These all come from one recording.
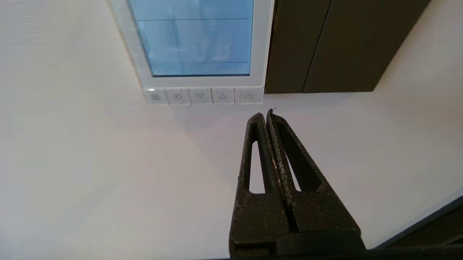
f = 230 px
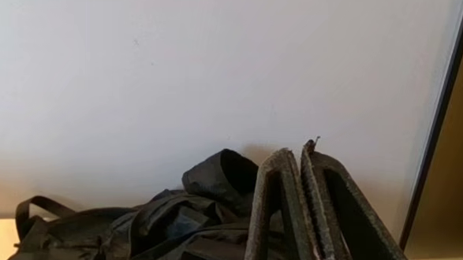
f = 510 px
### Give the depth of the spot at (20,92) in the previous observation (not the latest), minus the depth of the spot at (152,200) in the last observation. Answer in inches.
-23.9

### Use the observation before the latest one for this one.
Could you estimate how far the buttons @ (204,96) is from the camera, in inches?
6.5

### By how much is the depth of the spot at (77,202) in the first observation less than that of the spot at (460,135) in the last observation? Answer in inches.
16.2

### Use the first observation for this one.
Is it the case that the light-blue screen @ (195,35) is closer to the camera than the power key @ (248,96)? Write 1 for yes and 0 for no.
1

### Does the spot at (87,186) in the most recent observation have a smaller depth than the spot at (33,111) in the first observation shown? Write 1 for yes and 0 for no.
0

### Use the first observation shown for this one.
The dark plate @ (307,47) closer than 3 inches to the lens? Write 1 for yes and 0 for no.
0

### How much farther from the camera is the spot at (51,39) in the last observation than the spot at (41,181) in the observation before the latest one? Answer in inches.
14.0

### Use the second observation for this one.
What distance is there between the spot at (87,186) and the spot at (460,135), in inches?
23.0

